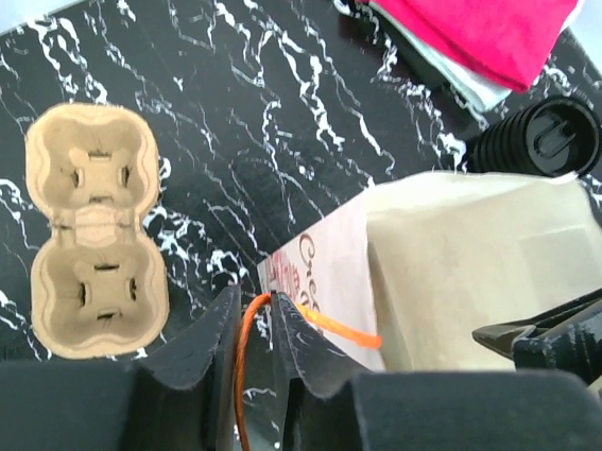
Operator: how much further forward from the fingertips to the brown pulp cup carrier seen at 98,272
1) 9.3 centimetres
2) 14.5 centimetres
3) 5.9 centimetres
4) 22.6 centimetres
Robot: 2
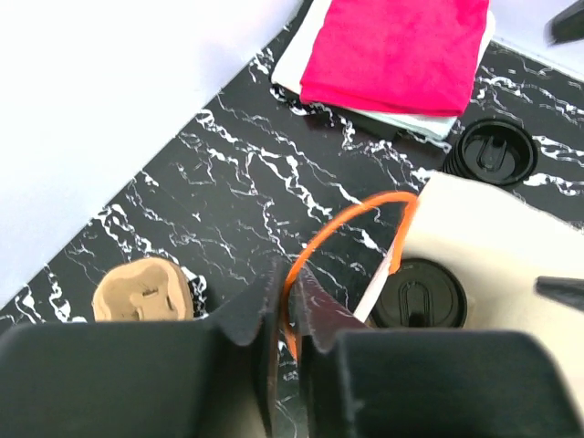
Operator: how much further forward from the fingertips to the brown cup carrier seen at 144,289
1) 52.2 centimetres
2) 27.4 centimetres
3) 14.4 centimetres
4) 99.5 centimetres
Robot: 3
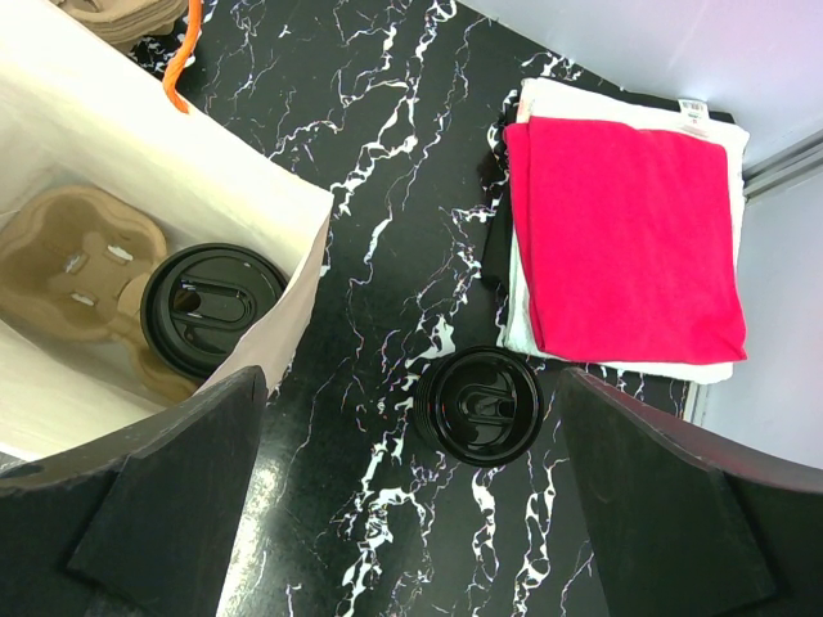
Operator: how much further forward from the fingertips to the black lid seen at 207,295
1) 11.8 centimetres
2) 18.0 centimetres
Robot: 1
